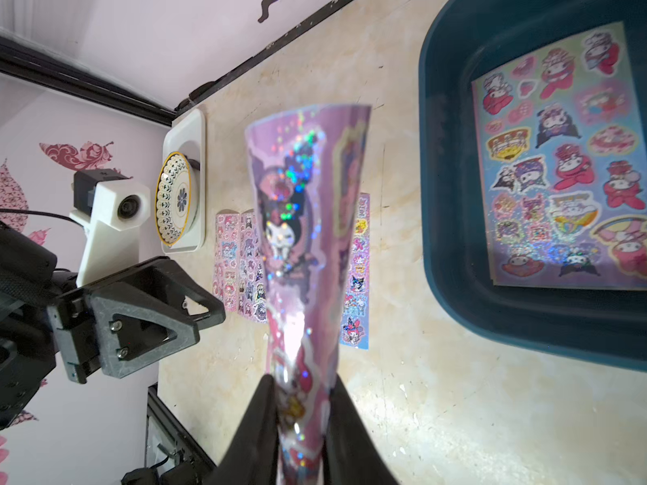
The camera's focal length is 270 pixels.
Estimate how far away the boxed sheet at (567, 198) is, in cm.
19.1
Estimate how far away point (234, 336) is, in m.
0.50
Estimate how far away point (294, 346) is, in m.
0.07
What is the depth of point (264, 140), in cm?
6.1
